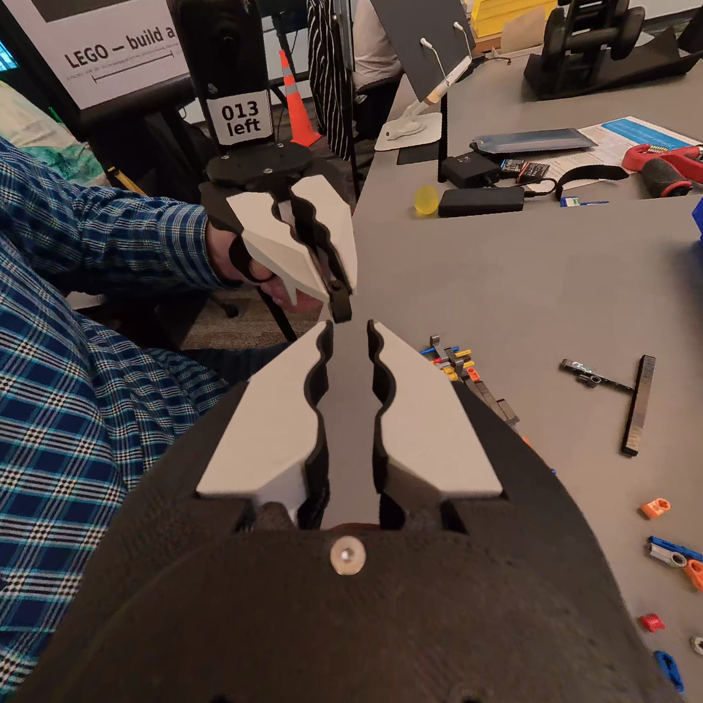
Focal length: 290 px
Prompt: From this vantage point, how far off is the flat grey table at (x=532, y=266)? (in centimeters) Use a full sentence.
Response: Looking through the camera, the flat grey table at (x=532, y=266) is about 37.5 centimeters away.

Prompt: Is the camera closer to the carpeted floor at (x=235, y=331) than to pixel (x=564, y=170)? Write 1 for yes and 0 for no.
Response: 0

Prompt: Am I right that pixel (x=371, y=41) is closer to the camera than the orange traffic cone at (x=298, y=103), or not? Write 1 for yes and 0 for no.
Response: 1

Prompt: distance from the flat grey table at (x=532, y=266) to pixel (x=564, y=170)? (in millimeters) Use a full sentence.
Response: The straight-line distance between the flat grey table at (x=532, y=266) and pixel (x=564, y=170) is 305 millimeters.

